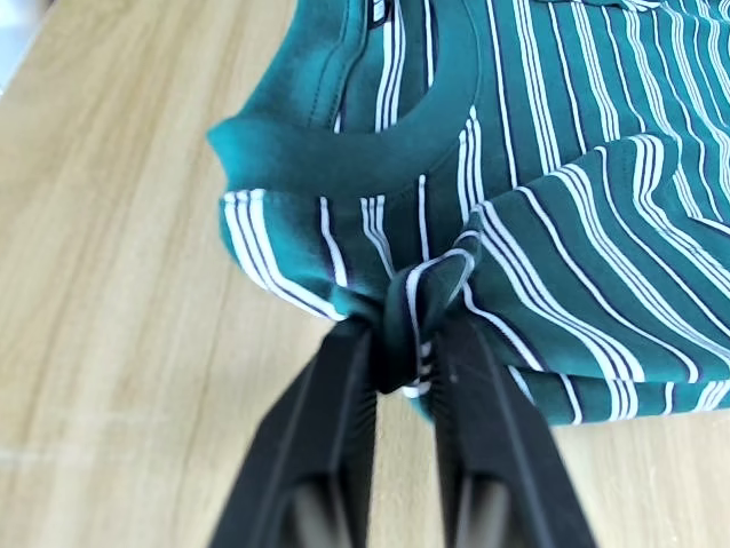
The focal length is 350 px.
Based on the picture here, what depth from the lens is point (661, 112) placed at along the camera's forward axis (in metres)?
0.202

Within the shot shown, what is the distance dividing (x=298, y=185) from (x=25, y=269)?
13.2 centimetres

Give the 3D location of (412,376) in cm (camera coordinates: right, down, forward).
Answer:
(1.1, 2.4, 7.8)

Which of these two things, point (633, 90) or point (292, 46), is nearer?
point (292, 46)

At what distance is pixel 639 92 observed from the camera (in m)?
0.192

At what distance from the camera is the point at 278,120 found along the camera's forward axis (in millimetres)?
111

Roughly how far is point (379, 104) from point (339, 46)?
1.25 inches

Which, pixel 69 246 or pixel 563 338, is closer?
pixel 563 338

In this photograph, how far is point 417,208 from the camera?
0.367 ft

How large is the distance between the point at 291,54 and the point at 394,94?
0.041 meters

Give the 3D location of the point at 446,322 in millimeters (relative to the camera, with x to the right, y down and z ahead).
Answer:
(18, 10, 74)

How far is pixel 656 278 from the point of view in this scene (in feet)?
0.394

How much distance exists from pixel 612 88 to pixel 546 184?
0.380 ft

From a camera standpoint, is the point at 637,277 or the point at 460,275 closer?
the point at 460,275

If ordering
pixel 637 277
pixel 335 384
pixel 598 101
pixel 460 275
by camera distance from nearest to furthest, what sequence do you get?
pixel 335 384
pixel 460 275
pixel 637 277
pixel 598 101

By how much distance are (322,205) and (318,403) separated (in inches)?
2.27

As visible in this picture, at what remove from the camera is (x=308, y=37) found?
13.8cm

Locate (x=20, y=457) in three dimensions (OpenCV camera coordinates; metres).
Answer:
(-0.114, 0.060, 0.111)

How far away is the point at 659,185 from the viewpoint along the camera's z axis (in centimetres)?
14.0

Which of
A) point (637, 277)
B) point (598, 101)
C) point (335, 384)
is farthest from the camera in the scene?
point (598, 101)

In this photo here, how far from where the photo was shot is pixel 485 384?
0.060 metres

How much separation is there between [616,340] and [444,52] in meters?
0.123

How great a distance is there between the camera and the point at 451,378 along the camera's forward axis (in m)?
0.062
